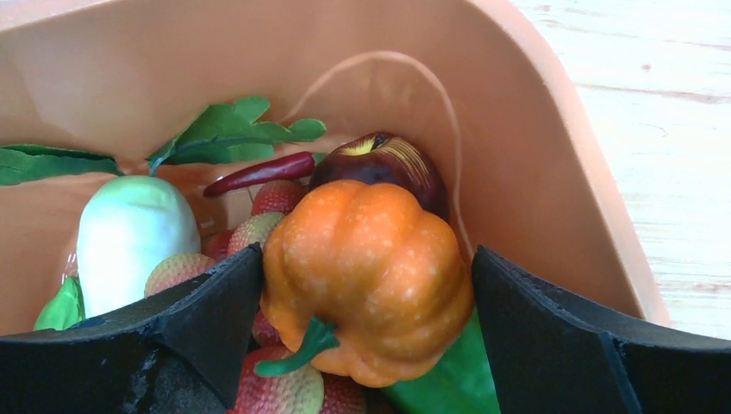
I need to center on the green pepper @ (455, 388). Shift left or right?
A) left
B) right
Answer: B
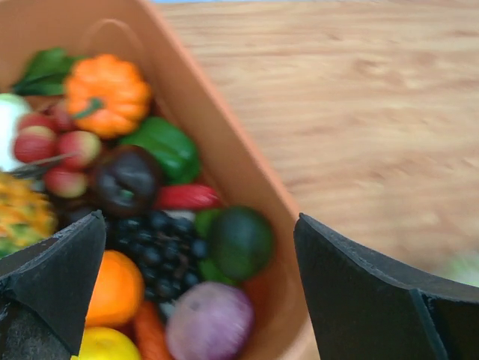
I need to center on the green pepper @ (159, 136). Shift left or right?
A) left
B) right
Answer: A
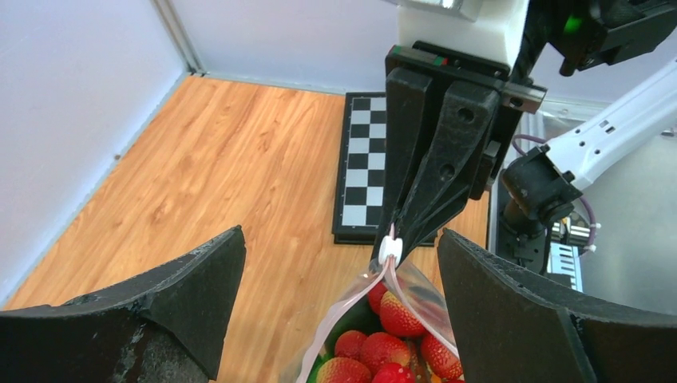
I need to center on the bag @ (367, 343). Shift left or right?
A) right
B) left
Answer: A
